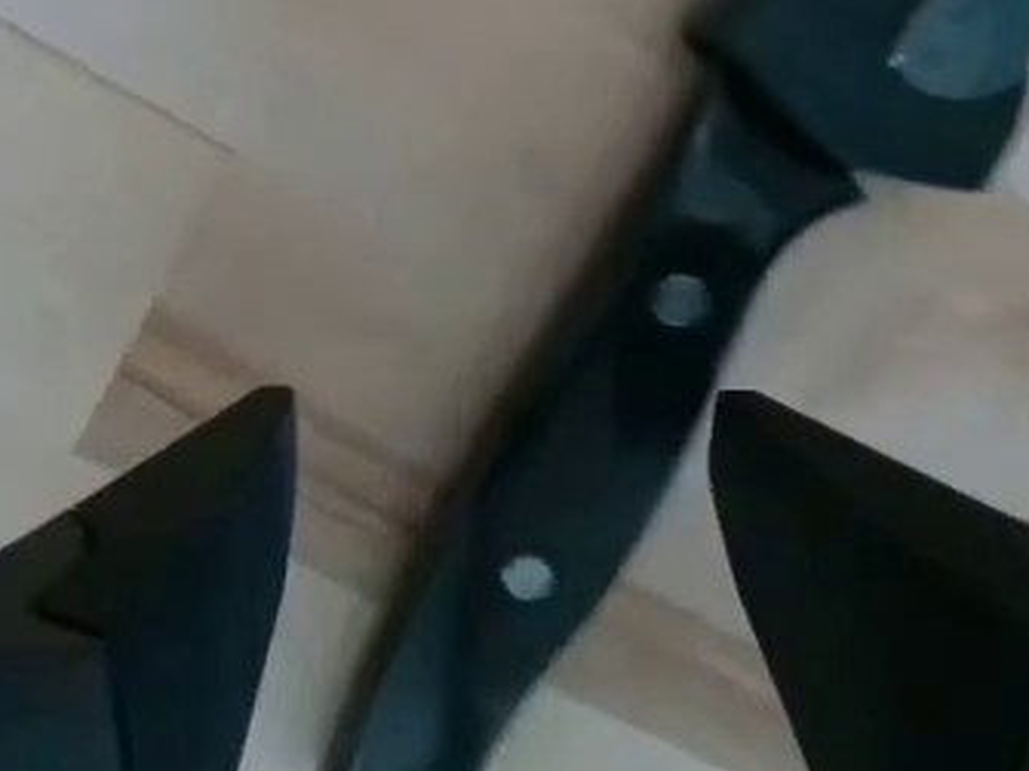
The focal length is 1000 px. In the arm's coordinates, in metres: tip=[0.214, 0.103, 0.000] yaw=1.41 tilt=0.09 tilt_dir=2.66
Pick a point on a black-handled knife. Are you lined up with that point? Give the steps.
Black-handled knife: pixel (661, 367)
Where the gripper would land: (500, 378)
Gap right in the picture ~ 0.018 m
Gap up in the picture ~ 0.005 m
Picture right, in the arm's axes = (cos(yaw), sin(yaw)) = (cos(1.41), sin(1.41)) = (0.160, 0.987)
Picture up, in the arm's axes = (-sin(yaw), cos(yaw)) = (-0.987, 0.160)
Move = gap right * picture right + gap up * picture up = 0.018 * (0.160, 0.987) + 0.005 * (-0.987, 0.160) = (-0.002, 0.019) m
New position = tip + move = (0.214, 0.103) + (-0.002, 0.019) = (0.212, 0.122) m
Distance to move = sqrt((-0.002)**2 + 0.019**2) = 0.019 m
Lined up (within 0.02 m)? 0.019 < 0.02, so yes
